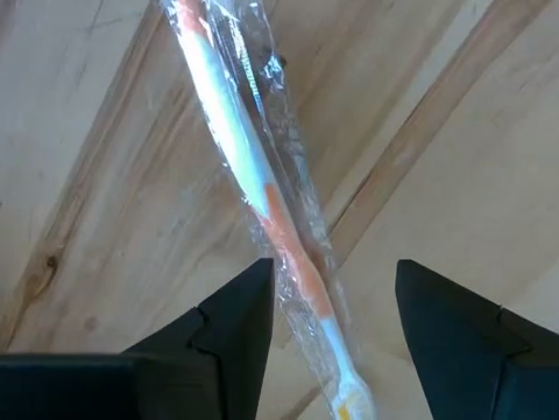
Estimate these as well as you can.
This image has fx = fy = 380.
Report the point-to-point distance between the point at (0, 278) and the point at (490, 343).
[A] 309 mm
[B] 583 mm
[C] 164 mm
[C]
Estimate how far from the lens the point at (490, 343) is.
[A] 27 mm
[B] 6 mm
[C] 59 mm
[D] 12 mm
[C]
In this picture, how far from the camera is the point at (374, 237)?
[A] 75 mm
[B] 21 mm
[C] 40 mm
[D] 141 mm
[D]
The point at (273, 390) from the point at (373, 363), distance?
[A] 26 mm
[B] 46 mm
[B]
Camera-to-point at (373, 363) range?
[A] 748 mm
[B] 1605 mm
[C] 348 mm
[D] 162 mm
[D]
depth from camera for the point at (547, 46)
[A] 118 mm
[B] 57 mm
[A]
Depth of the point at (249, 202) from the viewer?
[A] 329 mm
[B] 526 mm
[C] 205 mm
[D] 128 mm
[D]
